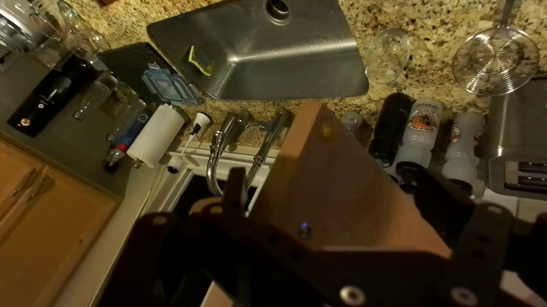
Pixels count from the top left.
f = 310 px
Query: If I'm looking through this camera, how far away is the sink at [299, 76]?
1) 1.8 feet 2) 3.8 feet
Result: 2) 3.8 feet
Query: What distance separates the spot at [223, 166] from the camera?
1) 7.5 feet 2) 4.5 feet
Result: 2) 4.5 feet
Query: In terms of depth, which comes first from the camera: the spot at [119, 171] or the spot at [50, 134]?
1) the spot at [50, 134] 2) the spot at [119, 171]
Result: 1) the spot at [50, 134]
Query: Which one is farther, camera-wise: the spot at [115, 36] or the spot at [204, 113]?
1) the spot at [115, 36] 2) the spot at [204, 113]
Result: 2) the spot at [204, 113]
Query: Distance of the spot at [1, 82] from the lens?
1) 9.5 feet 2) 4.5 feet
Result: 2) 4.5 feet
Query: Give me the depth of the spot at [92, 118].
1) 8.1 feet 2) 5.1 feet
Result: 2) 5.1 feet
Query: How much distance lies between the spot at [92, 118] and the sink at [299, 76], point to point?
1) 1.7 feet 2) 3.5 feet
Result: 2) 3.5 feet
